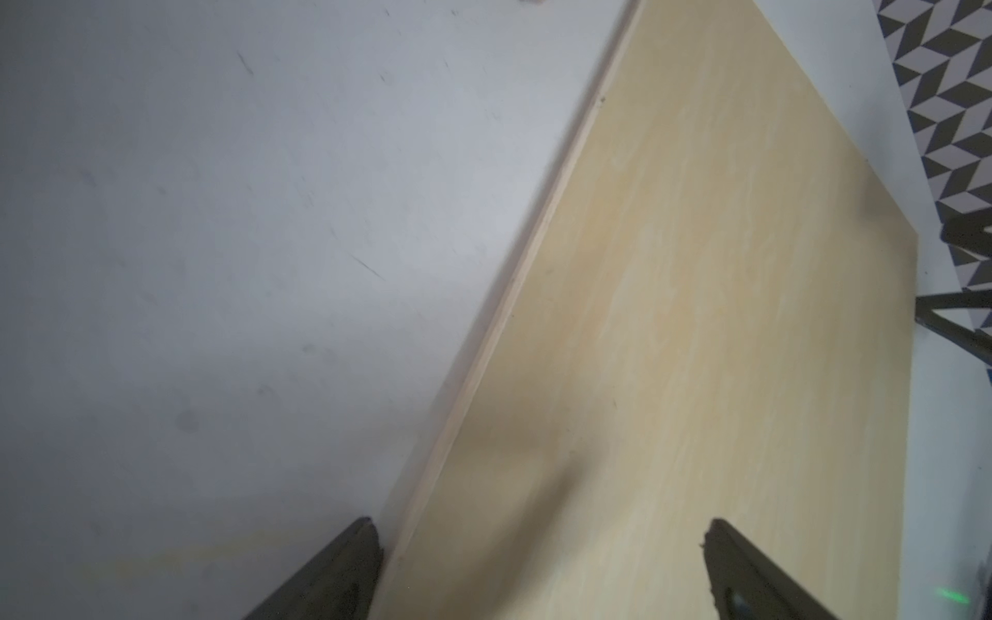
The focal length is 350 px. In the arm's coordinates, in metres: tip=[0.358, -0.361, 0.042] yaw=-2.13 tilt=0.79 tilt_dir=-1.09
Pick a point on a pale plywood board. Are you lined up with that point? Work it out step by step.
Pale plywood board: pixel (698, 321)
Going straight down, the gripper lands at: (494, 506)
Offset right in the image: about 0.096 m
Offset up in the image: about 0.063 m
Image right, in the arm's axes = (cos(yaw), sin(yaw)) = (cos(-2.13), sin(-2.13)) = (-0.531, -0.848)
Image up, in the arm's axes = (-sin(yaw), cos(yaw)) = (0.848, -0.531)
Move = offset right * image right + offset up * image up = 0.096 * (-0.531, -0.848) + 0.063 * (0.848, -0.531) = (0.002, -0.115) m
New position = tip + move = (0.358, -0.361) + (0.002, -0.115) = (0.360, -0.476) m
Distance to move = sqrt(0.002^2 + (-0.115)^2) = 0.115 m
Lined up (within 0.02 m)? 0.115 >= 0.02, so no
